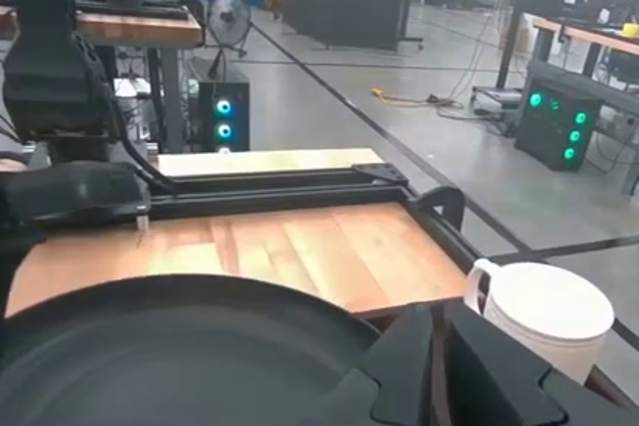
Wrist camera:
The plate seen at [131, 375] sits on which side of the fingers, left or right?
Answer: left
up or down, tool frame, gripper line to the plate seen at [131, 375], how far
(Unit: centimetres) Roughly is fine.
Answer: 11 centimetres down
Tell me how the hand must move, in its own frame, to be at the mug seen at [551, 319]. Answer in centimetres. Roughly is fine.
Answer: 9 centimetres to the right; 11 centimetres down; 20 centimetres forward
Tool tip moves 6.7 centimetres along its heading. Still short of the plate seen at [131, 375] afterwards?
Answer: yep
